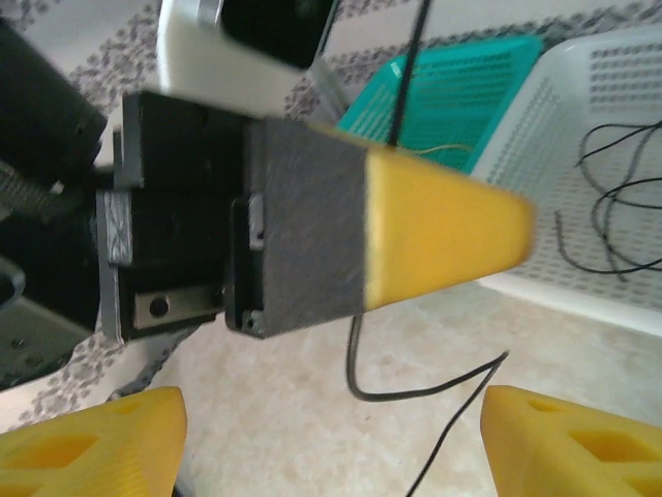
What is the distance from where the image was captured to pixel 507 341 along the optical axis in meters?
0.425

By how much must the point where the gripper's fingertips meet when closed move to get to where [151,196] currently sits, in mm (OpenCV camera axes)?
(-46, -50, 9)

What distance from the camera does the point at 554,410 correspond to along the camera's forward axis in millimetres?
77

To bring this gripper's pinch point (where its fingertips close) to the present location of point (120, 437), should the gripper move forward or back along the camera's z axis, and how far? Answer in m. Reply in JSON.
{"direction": "back", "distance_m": 0.026}

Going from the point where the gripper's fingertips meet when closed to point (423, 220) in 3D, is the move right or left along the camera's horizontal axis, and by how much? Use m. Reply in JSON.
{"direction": "right", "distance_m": 0.019}

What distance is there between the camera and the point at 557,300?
0.320 metres

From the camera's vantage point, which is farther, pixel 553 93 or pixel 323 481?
pixel 553 93

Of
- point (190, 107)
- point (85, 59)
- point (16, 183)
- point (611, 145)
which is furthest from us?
point (85, 59)

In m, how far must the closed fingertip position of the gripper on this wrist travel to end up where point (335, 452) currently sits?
0.400

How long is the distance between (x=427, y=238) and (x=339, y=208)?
0.067 ft

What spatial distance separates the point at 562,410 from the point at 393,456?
1.259 ft

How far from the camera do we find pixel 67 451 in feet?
0.233

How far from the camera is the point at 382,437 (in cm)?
43.2

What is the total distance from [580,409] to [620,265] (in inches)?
16.06

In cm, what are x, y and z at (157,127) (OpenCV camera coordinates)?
(-4.3, -3.1, 10.0)

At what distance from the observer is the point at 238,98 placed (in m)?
0.140

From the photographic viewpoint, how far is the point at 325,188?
93 mm

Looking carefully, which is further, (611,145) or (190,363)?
(190,363)

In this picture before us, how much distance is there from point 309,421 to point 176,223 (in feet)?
1.421

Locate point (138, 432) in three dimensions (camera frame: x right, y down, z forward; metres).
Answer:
(-0.034, 0.032, 0.072)

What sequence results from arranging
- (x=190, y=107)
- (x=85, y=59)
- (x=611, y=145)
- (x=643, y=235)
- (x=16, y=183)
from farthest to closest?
1. (x=85, y=59)
2. (x=611, y=145)
3. (x=643, y=235)
4. (x=16, y=183)
5. (x=190, y=107)

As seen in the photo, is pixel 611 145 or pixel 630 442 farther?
pixel 611 145

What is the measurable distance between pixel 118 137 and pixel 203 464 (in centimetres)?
53.3

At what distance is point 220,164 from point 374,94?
0.607 m

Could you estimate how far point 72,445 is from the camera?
2.78 inches

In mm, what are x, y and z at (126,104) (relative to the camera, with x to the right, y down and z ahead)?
(-50, -37, 99)

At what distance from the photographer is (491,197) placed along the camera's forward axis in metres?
0.089
